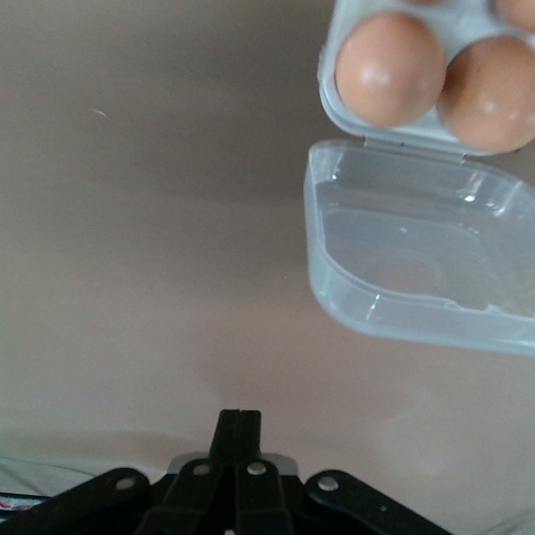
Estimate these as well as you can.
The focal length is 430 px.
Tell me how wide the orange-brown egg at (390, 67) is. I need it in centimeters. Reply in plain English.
Close to 4.3 cm.
